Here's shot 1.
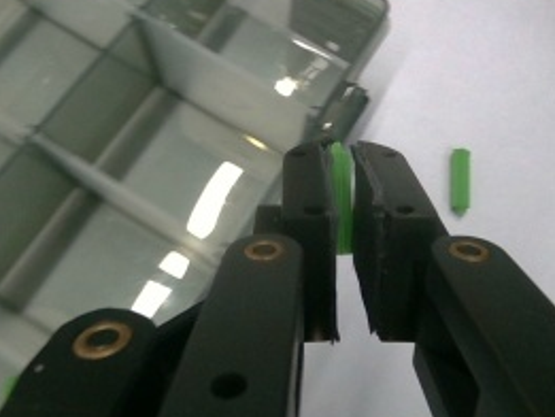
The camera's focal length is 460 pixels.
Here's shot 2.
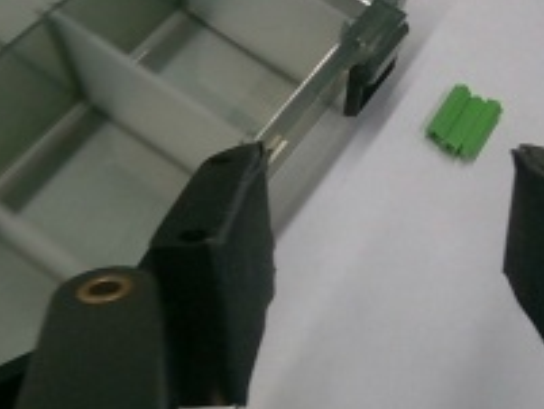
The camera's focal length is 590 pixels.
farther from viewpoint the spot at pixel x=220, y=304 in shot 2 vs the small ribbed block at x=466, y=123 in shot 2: the small ribbed block at x=466, y=123 in shot 2
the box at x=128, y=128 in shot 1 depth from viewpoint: 0.18 m
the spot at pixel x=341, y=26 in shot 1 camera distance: 0.17 m
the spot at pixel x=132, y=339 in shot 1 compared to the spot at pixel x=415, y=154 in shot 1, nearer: the spot at pixel x=132, y=339 in shot 1
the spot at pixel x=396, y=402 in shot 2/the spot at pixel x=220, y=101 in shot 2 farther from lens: the spot at pixel x=220, y=101 in shot 2
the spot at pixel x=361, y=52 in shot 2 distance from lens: 0.18 m
